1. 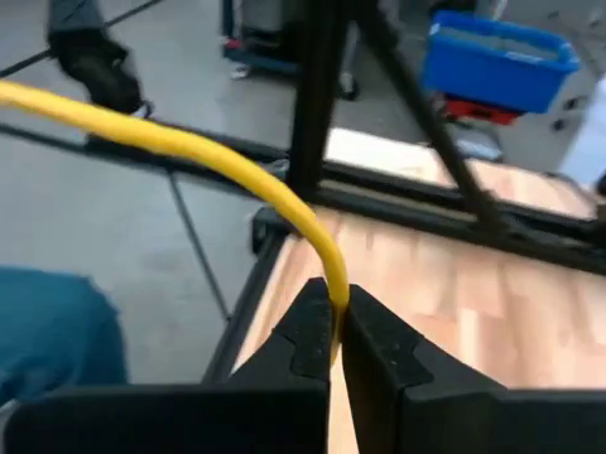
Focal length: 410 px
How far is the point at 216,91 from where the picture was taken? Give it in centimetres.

227.6

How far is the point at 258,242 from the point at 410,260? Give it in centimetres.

16.9

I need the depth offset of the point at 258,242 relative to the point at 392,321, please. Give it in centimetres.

38.0

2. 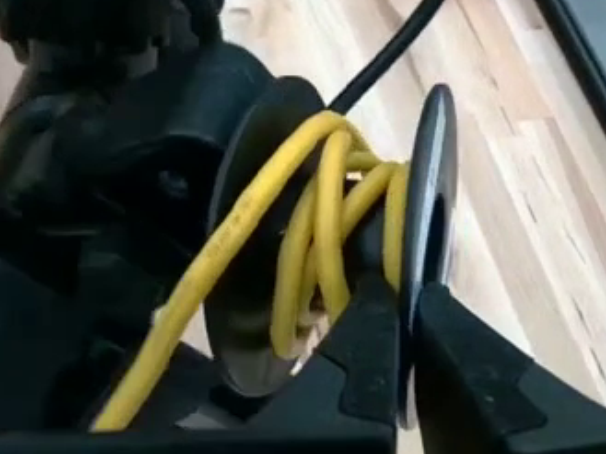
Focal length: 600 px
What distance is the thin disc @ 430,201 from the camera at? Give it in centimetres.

10.4

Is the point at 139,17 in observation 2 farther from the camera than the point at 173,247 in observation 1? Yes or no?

No

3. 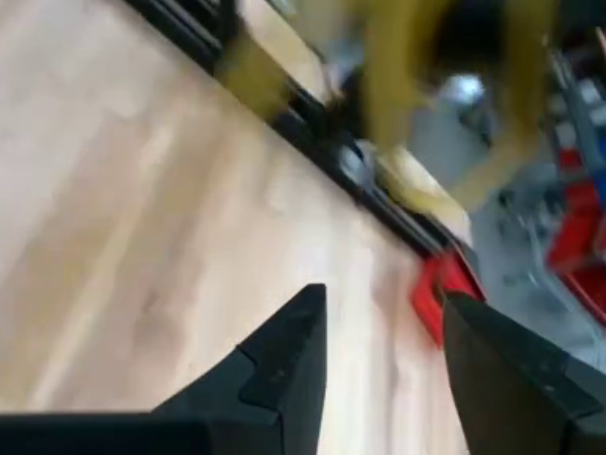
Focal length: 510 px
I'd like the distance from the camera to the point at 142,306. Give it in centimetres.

38.3

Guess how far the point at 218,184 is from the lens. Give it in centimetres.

48.3

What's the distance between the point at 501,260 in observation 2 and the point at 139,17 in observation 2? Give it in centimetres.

36.6

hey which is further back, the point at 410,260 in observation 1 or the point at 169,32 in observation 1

point at 169,32 in observation 1

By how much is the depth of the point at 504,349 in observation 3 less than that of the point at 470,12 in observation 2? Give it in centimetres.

49.8

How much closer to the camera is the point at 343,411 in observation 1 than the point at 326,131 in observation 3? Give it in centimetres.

27.2

